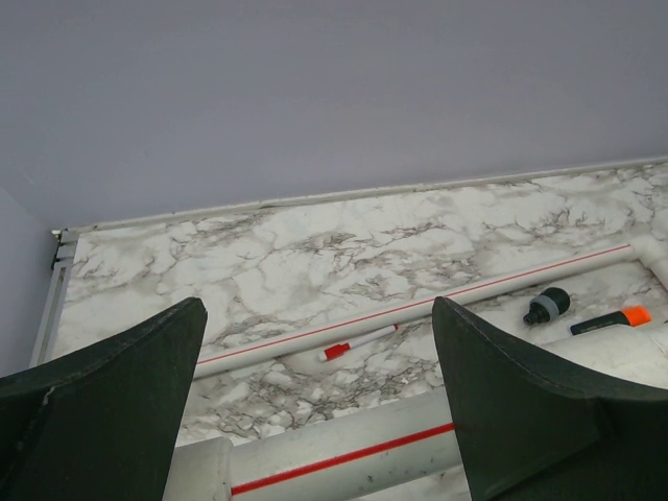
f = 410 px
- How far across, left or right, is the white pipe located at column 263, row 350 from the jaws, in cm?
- Estimate: 8.9 cm to the left.
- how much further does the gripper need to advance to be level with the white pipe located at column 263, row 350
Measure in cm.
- Approximately 16.4 cm.
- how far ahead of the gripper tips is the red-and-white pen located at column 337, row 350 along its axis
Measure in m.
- Roughly 0.166 m ahead of the tips.
